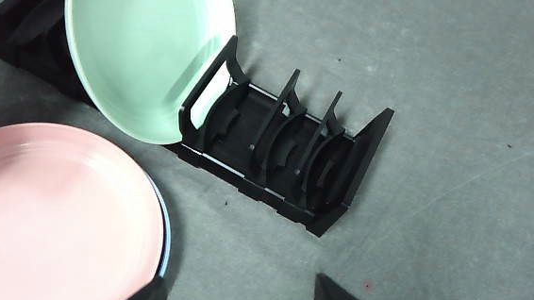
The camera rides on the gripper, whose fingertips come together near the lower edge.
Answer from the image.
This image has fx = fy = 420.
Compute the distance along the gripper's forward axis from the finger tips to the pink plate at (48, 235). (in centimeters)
Around 23.8 centimeters.
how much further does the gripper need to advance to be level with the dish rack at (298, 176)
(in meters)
Around 0.250 meters.
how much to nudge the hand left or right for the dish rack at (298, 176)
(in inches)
2.0 inches to the right.
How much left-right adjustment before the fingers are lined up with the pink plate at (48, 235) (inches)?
6.8 inches to the left.
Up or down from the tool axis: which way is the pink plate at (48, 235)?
Down.
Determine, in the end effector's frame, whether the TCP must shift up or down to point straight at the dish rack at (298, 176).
Down.
